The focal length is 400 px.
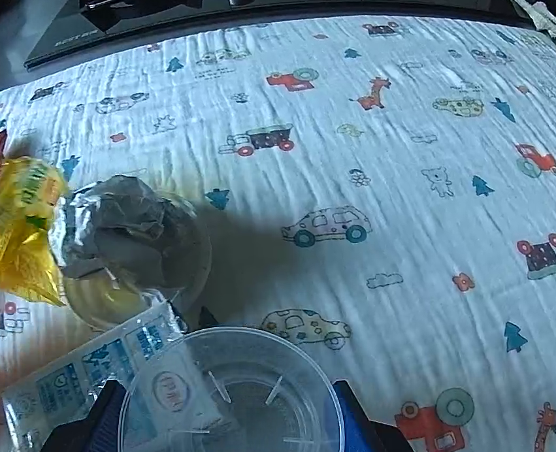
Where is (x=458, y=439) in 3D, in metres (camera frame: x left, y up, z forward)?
(-0.097, -0.105, 0.171)

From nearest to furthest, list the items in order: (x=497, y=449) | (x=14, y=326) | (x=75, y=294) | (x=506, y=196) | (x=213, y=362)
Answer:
(x=213, y=362) → (x=497, y=449) → (x=75, y=294) → (x=14, y=326) → (x=506, y=196)

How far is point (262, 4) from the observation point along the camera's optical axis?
46.7cm

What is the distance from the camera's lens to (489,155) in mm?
277

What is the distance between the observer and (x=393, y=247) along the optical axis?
0.778 feet

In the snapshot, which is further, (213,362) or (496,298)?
(496,298)

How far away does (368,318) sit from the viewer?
213 mm

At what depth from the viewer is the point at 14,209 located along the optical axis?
20.2cm

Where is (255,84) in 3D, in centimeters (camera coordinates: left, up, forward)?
(1.7, 12.6, 34.1)

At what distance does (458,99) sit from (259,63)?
182 mm

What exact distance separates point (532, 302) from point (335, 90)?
0.732 ft

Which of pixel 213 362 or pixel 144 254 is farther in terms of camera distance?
pixel 144 254

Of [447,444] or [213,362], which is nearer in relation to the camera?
[213,362]

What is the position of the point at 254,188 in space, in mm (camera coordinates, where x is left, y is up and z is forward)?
(15, 25, 270)

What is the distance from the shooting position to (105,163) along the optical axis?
0.302 meters

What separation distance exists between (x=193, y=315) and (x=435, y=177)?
0.609ft

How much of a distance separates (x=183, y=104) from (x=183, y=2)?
0.909 feet

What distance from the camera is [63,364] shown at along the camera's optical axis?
0.167 metres

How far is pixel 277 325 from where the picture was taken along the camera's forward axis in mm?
215

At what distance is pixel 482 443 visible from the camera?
16.9 cm

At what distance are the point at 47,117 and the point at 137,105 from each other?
10.9cm

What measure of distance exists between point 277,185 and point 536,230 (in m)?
0.184

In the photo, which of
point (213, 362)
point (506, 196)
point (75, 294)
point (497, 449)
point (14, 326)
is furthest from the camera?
point (506, 196)
